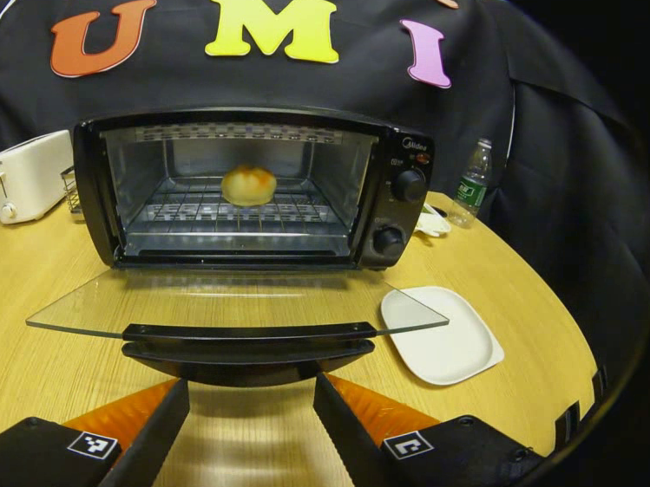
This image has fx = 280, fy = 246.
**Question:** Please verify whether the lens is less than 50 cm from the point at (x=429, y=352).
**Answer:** Yes.

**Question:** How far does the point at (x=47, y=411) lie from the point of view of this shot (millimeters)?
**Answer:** It's 85 mm away.

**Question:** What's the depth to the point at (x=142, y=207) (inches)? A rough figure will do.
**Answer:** Roughly 11 in.

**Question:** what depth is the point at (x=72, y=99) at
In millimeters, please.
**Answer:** Its depth is about 358 mm.

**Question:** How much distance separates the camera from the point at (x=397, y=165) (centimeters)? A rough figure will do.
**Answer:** It's about 24 cm away.

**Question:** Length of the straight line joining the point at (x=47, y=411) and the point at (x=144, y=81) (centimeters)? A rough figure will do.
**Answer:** My estimate is 69 cm.

